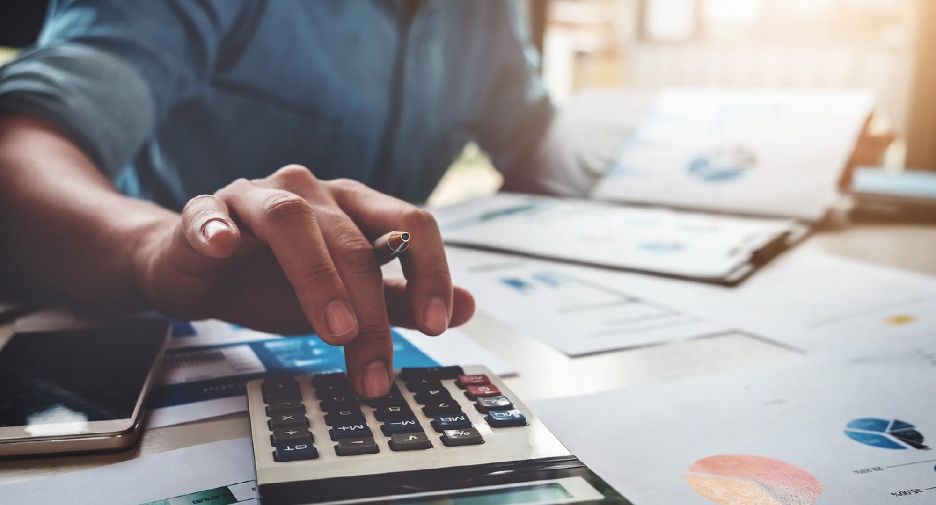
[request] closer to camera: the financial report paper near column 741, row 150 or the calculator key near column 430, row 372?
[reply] calculator key
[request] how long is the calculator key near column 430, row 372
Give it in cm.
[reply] 2.8
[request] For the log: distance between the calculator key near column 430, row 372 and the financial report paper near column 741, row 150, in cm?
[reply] 54.2
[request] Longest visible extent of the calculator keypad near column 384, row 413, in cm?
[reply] 9.8
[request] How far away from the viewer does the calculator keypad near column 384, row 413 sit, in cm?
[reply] 37.7
